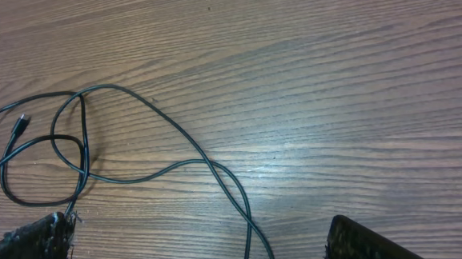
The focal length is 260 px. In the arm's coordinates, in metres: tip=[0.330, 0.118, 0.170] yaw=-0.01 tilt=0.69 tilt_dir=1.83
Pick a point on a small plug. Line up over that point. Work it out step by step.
Small plug: pixel (23, 121)
Going straight down, the gripper lands at: (242, 205)
Gap right in the image: about -0.295 m
Gap up in the image: about 0.107 m
Image right, in the arm's axes = (cos(yaw), sin(yaw)) = (cos(-0.01), sin(-0.01)) = (1.000, -0.010)
Image up, in the arm's axes = (-sin(yaw), cos(yaw)) = (0.010, 1.000)
Move = gap right * image right + gap up * image up = -0.295 * (1.000, -0.010) + 0.107 * (0.010, 1.000) = (-0.294, 0.110) m
Target = tip + move = (0.330, 0.118) + (-0.294, 0.110) = (0.036, 0.228) m
Length of the move = sqrt((-0.294)^2 + 0.110^2) = 0.314 m
Lined up to begin with (within 0.02 m)? 0.314 >= 0.02, so no
